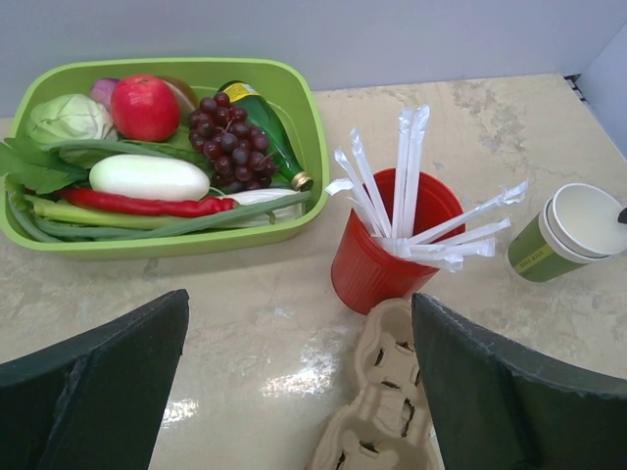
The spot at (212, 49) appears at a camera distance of 53 cm.
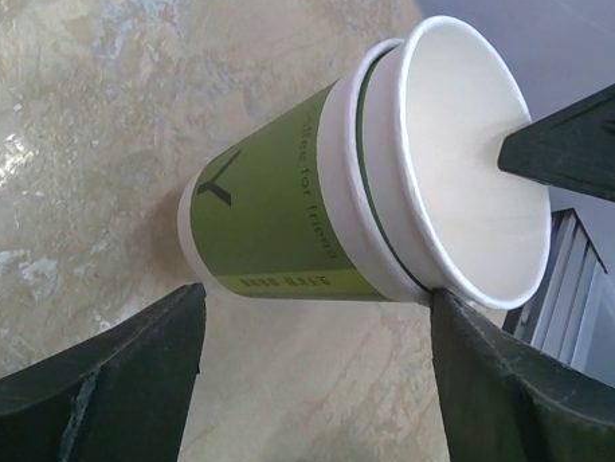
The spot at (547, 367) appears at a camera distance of 9 cm.
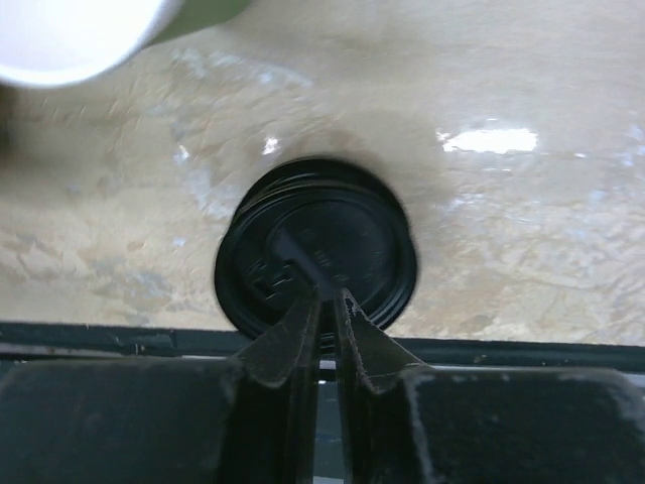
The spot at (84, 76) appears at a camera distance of 9 cm.
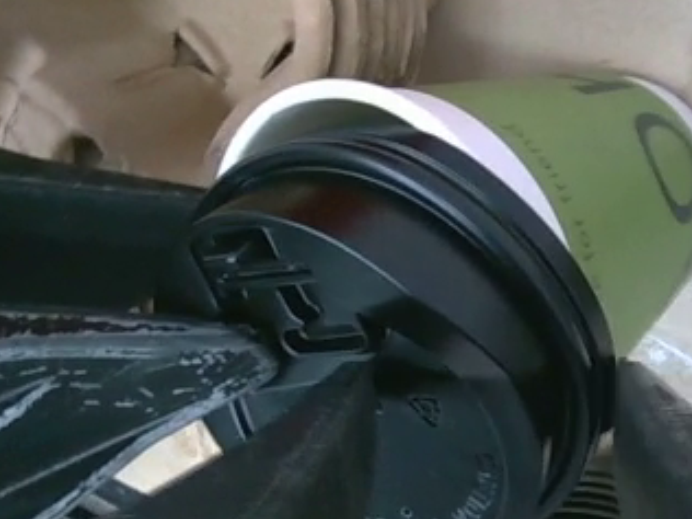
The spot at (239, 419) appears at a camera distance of 17 cm.
